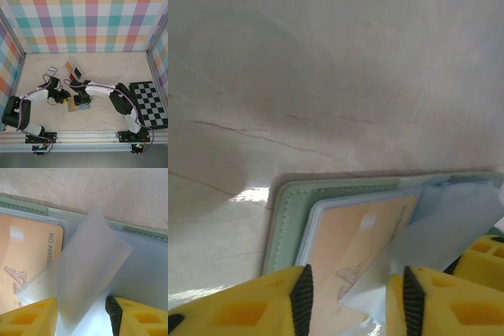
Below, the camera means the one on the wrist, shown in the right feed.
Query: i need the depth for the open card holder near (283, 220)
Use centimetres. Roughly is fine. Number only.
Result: 11
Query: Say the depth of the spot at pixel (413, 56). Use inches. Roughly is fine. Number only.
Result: 5
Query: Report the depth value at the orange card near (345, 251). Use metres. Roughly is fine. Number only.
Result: 0.14
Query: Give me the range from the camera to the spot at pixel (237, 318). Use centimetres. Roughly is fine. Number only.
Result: 7
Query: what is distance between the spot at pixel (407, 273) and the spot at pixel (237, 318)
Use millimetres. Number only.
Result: 45
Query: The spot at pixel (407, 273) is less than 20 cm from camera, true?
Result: Yes.
